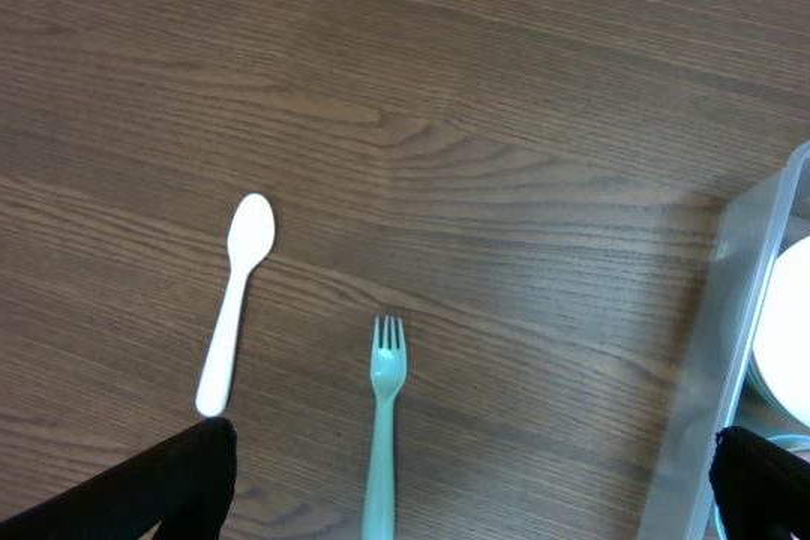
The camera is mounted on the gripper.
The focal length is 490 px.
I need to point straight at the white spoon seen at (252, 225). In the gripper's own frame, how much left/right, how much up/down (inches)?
left by 6.4, then down by 2.0
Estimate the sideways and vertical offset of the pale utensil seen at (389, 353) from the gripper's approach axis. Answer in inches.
left by 2.4, then down by 5.0
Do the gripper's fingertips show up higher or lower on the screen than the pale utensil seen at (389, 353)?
lower
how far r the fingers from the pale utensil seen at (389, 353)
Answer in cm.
25.1
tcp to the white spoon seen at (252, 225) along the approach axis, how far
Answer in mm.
255
